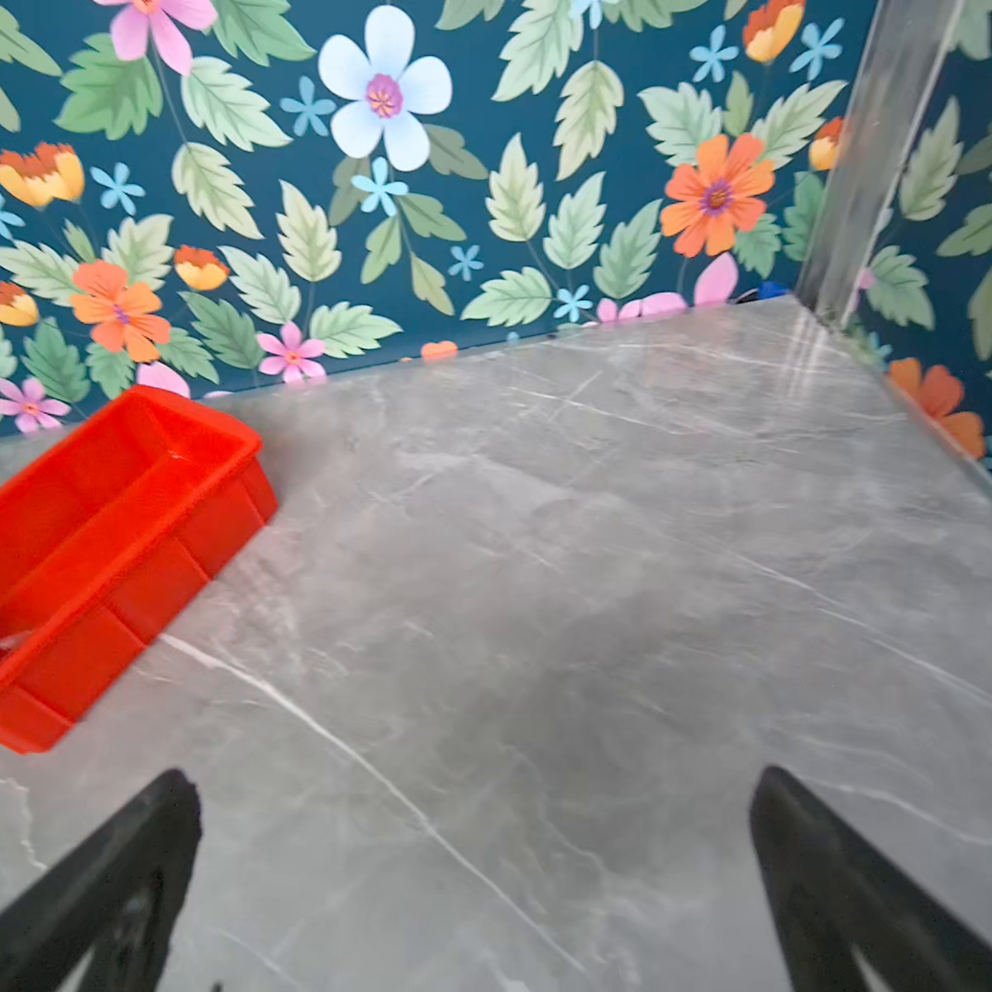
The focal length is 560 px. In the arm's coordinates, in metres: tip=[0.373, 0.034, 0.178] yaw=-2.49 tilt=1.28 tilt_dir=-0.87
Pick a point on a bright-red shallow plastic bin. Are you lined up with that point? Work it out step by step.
Bright-red shallow plastic bin: at (9, 622)
Going straight down, the gripper lands at: (515, 975)
Error right in the image ≈ -0.304 m
Error up in the image ≈ 0.164 m
Image right, in the arm's axes = (cos(yaw), sin(yaw)) = (cos(-2.49), sin(-2.49)) = (-0.795, -0.606)
Image up, in the arm's axes = (-sin(yaw), cos(yaw)) = (0.606, -0.795)
Move = error right · image right + error up · image up = -0.304 · (-0.795, -0.606) + 0.164 · (0.606, -0.795) = (0.341, 0.054) m
New position = tip + move = (0.373, 0.034) + (0.341, 0.054) = (0.714, 0.088) m
Length of the move = √(0.341² + 0.054²) = 0.345 m
Lined up (within 0.02 m)? 0.345 ≥ 0.02, so no
